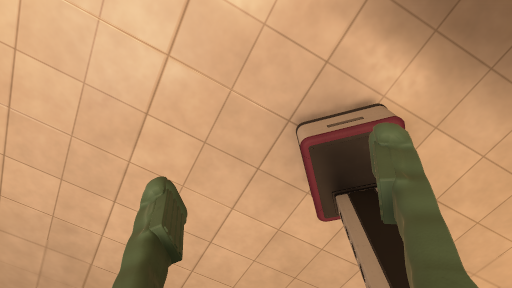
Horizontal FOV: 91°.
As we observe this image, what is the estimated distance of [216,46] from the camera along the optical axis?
1.051 meters

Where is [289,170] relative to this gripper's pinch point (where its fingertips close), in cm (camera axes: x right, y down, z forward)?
(16.4, 11.9, 115.6)

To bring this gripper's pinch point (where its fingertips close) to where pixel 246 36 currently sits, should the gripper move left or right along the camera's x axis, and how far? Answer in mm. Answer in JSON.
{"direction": "left", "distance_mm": 46}

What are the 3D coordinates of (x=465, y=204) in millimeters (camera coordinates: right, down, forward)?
(1101, 318, 1329)

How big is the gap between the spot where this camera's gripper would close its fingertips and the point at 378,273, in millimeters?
740

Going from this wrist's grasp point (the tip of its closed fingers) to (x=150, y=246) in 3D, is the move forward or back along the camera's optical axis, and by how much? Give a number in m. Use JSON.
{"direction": "back", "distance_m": 0.037}

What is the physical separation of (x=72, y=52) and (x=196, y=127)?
1.995ft

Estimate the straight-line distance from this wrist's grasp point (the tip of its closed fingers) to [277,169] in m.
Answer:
1.167

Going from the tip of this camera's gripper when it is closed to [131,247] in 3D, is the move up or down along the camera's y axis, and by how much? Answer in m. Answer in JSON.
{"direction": "down", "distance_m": 0.024}

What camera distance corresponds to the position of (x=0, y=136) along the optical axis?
1285 millimetres

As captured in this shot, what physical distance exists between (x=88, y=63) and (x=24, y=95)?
38.1 centimetres

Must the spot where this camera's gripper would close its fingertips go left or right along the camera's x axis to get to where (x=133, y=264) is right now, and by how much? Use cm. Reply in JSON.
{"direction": "left", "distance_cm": 5.1}

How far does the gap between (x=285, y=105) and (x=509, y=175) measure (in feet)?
3.824

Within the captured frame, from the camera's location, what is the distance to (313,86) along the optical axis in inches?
43.42

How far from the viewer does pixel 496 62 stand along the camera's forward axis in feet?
3.369

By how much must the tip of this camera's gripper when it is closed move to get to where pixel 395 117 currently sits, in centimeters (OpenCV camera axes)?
(49.5, -11.1, 77.6)

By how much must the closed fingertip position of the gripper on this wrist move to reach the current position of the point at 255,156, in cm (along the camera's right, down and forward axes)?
(-1.0, 4.7, 113.0)

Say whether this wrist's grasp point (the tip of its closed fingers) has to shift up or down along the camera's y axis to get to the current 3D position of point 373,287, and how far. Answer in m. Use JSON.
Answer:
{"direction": "down", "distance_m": 0.365}

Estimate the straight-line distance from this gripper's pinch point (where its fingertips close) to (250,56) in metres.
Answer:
1.004

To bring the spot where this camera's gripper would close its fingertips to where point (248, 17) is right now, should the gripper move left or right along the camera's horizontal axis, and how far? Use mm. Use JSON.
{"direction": "left", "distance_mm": 37}
